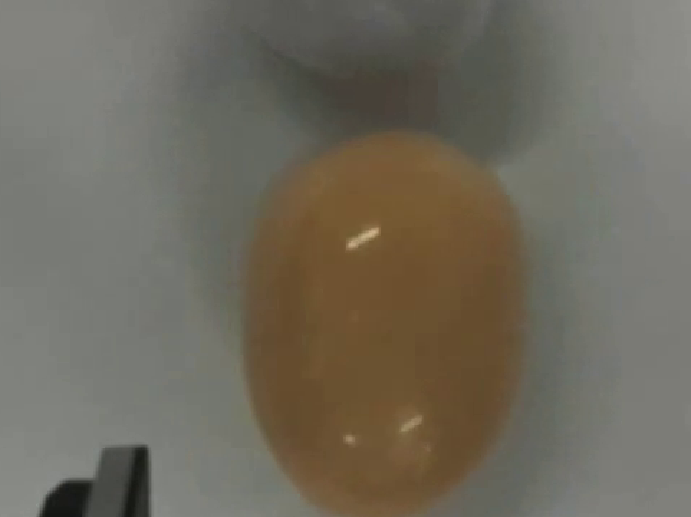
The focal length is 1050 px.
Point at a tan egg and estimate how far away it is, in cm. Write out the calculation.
Location: (387, 247)
Edges: (244, 327), (523, 327)
Apparent size = 523 - 244 = 279 px
Physical size ≈ 4.4 cm
Depth = focal length · physical size / apparent size = 1050 · 4.4 / 279 = 16.6 cm
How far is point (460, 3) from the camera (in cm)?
15.4
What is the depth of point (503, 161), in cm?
19.0
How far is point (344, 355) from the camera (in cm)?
16.0
